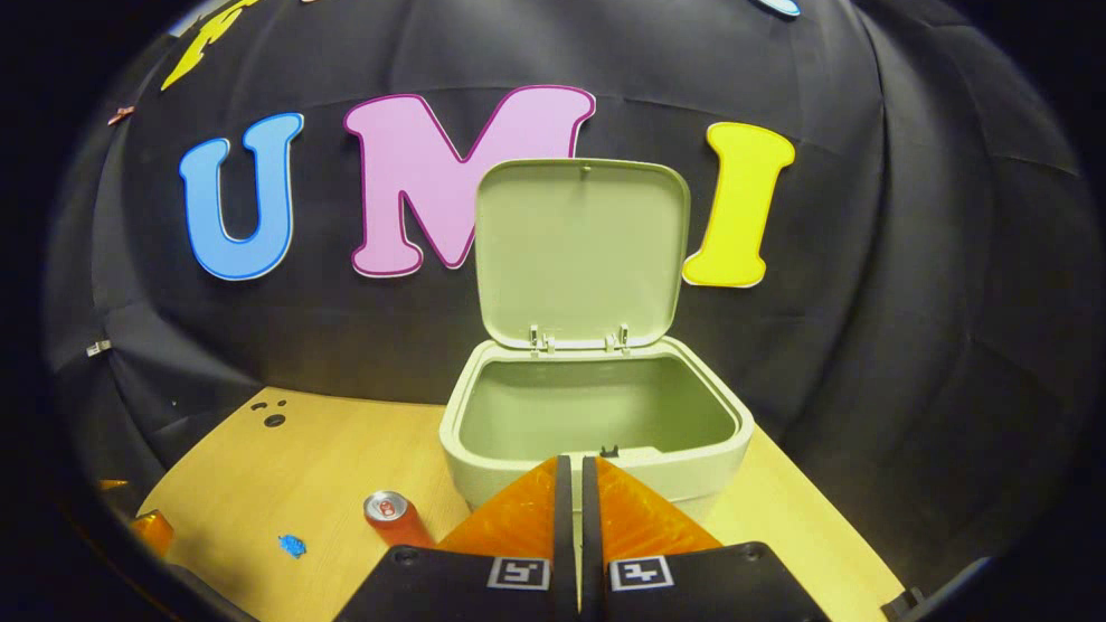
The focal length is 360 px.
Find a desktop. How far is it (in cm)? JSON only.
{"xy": [304, 465], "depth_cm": 42.1}
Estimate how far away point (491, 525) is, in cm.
9.0
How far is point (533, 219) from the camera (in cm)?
29.5
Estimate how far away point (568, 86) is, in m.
0.38
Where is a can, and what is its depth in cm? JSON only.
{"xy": [394, 517], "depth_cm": 27.1}
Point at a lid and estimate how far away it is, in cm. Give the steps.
Pixel: (582, 253)
Endpoints: (475, 253), (684, 253)
Size in pixels = 684 - 475 = 209 px
Real size ≈ 18.9 cm
Distance from the camera = focal length × real size / size in pixels = 360 × 18.9 / 209 = 32.6 cm
